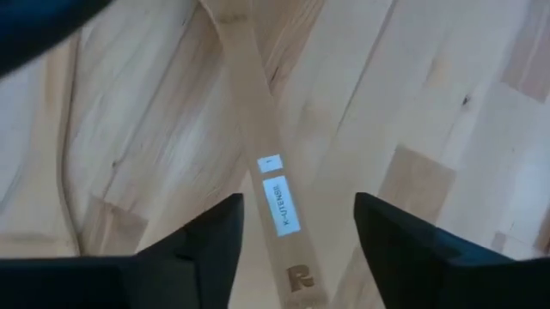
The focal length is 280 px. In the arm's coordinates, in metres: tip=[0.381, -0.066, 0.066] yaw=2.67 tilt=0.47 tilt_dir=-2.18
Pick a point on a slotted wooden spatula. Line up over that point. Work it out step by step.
Slotted wooden spatula: at (295, 265)
Going straight down, the gripper lands at: (285, 199)
Gap right in the image ~ 0.007 m
Gap up in the image ~ -0.044 m
Image right, in the arm's axes = (cos(yaw), sin(yaw)) = (cos(2.67), sin(2.67)) = (-0.891, 0.454)
Image up, in the arm's axes = (-sin(yaw), cos(yaw)) = (-0.454, -0.891)
Move = gap right * image right + gap up * image up = 0.007 * (-0.891, 0.454) + (-0.044) * (-0.454, -0.891) = (0.014, 0.042) m
New position = tip + move = (0.381, -0.066) + (0.014, 0.042) = (0.395, -0.024) m
Distance to move = sqrt(0.014**2 + 0.042**2) = 0.044 m
Already lined up (within 0.02 m)? 0.044 >= 0.02, so no
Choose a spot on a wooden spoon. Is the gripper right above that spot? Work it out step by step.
Wooden spoon: at (37, 233)
Going straight down, the gripper lands at: (285, 199)
Gap right in the image ~ -0.156 m
Gap up in the image ~ -0.021 m
Image right, in the arm's axes = (cos(yaw), sin(yaw)) = (cos(2.67), sin(2.67)) = (-0.891, 0.454)
Image up, in the arm's axes = (-sin(yaw), cos(yaw)) = (-0.454, -0.891)
Move = gap right * image right + gap up * image up = -0.156 * (-0.891, 0.454) + (-0.021) * (-0.454, -0.891) = (0.149, -0.052) m
New position = tip + move = (0.381, -0.066) + (0.149, -0.052) = (0.530, -0.118) m
Distance to move = sqrt(0.149**2 + (-0.052)**2) = 0.158 m
Lined up (within 0.02 m)? 0.158 >= 0.02, so no
